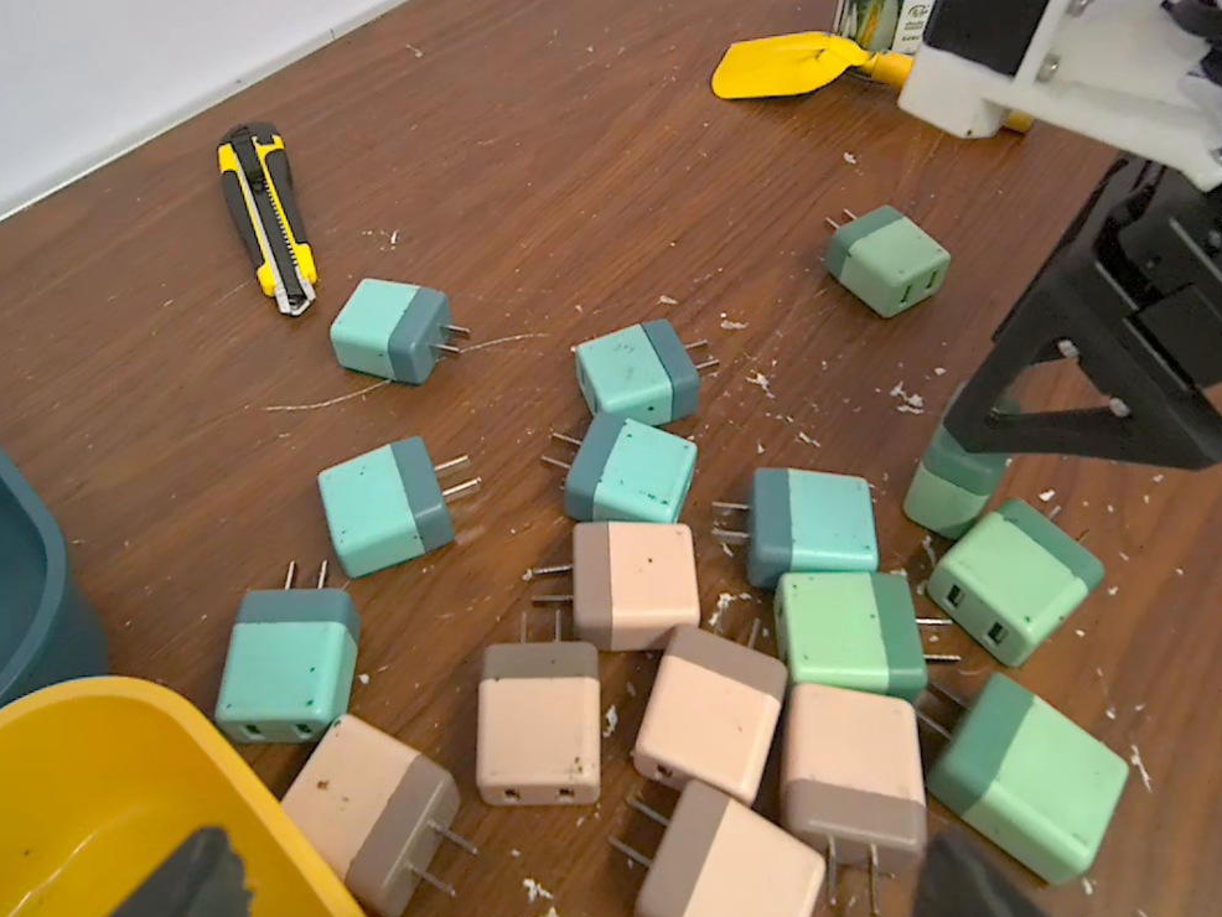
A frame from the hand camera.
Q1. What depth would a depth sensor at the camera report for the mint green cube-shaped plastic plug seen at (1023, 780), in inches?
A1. 10.2 inches

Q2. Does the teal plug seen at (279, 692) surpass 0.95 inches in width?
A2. yep

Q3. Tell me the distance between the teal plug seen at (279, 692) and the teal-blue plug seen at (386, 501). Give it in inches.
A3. 2.9 inches

